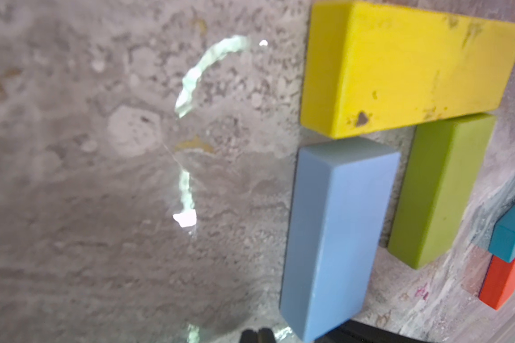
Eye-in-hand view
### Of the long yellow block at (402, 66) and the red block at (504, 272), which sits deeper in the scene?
The red block is deeper.

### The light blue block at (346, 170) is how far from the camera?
I'd say 3.1 inches.

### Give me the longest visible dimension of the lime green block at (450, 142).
Around 2.4 inches, longest side.

